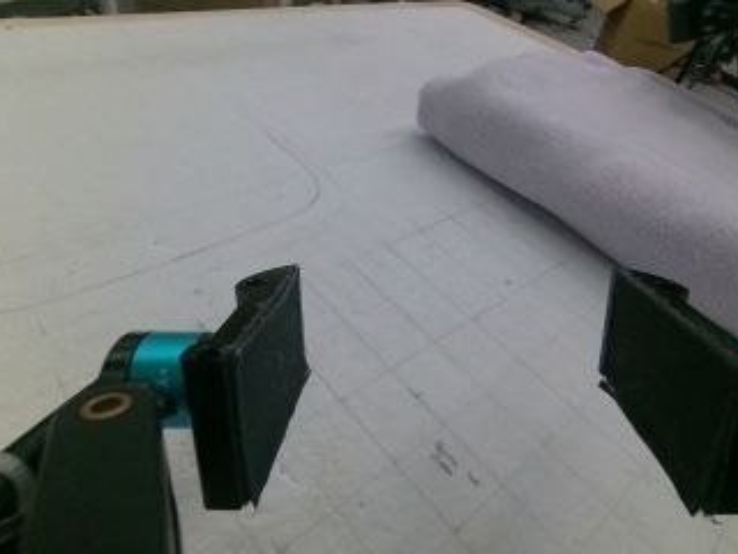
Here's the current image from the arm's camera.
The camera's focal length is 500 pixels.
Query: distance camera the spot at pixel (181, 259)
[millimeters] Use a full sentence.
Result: Seen from the camera, the spot at pixel (181, 259) lies at a depth of 182 mm.
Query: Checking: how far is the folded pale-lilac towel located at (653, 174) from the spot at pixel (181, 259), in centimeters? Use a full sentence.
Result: Measured in 3D, the distance from the folded pale-lilac towel located at (653, 174) to the spot at pixel (181, 259) is 18.5 cm.
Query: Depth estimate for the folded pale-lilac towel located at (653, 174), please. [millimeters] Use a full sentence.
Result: The folded pale-lilac towel located at (653, 174) is at a depth of 194 mm.
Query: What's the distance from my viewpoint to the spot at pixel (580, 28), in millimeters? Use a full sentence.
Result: Looking through the camera, the spot at pixel (580, 28) is about 3048 mm away.
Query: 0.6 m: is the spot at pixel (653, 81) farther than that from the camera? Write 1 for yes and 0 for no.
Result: 0
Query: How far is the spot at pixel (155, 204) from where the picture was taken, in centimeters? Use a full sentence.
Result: Seen from the camera, the spot at pixel (155, 204) lies at a depth of 20.3 cm.
